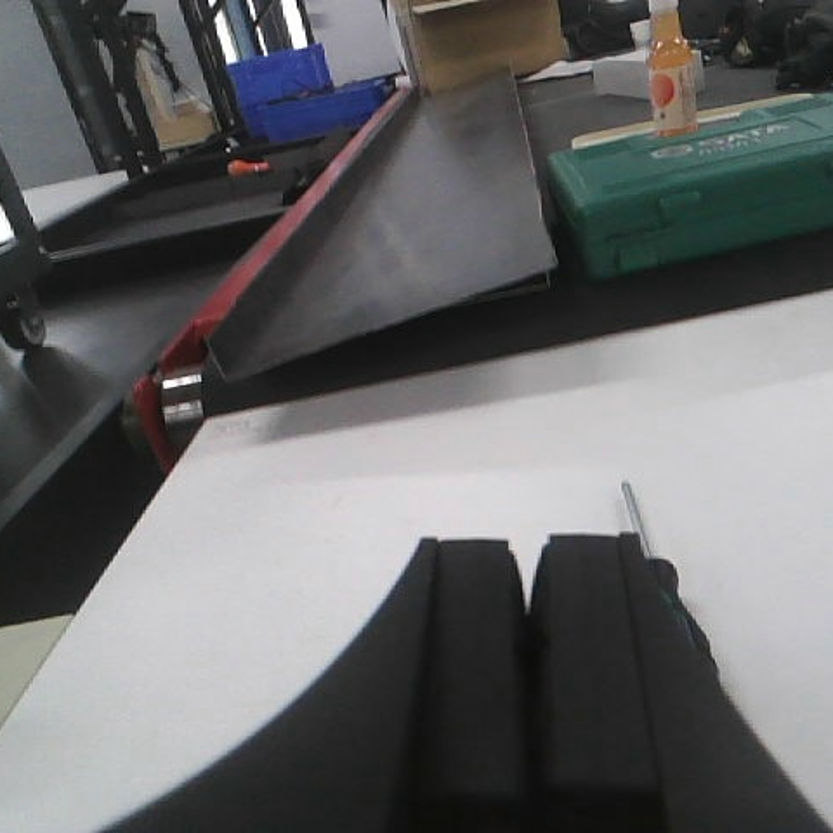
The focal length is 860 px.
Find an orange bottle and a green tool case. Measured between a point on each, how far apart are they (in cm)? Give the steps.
Orange bottle: pixel (672, 56), depth ≈ 117.1 cm
Green tool case: pixel (787, 169), depth ≈ 76.5 cm
Offset across the image ≈ 25.6 cm
Depth offset = 117.1 - 76.5 = 40.6 cm
Total distance = sqrt(offset across the image^2 + depth offset^2) = sqrt(25.6^2 + 40.6^2) = 48.0 cm
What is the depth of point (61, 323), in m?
1.444
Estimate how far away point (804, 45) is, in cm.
155.5
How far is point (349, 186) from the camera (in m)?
1.329
